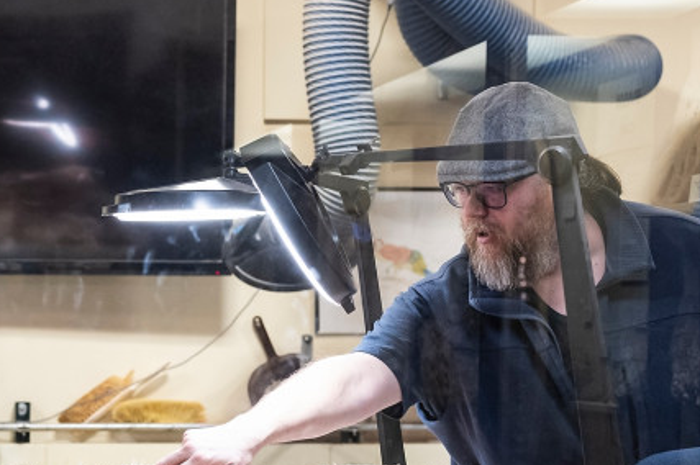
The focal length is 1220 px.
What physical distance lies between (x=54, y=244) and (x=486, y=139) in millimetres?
657

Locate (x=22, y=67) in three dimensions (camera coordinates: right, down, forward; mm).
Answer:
(-445, -225, 1642)

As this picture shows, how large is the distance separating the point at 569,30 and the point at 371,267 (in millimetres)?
445

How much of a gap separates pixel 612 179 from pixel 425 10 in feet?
1.21

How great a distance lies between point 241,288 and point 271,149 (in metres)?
0.20

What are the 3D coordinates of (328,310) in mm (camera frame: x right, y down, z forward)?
(-32, 113, 1771)

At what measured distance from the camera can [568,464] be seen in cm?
183

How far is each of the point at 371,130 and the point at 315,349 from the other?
332 millimetres

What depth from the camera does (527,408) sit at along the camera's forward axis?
6.08 feet

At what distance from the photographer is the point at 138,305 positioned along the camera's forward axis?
1676 millimetres

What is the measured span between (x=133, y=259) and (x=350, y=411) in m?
0.38

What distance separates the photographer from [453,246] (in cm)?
184

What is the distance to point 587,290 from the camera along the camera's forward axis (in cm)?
187

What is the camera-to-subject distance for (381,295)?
181 centimetres

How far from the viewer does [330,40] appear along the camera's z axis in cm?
178

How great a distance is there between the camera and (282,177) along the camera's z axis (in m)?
1.77

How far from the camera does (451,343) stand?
185 cm

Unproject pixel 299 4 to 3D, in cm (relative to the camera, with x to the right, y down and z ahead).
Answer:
(-7, -32, 174)
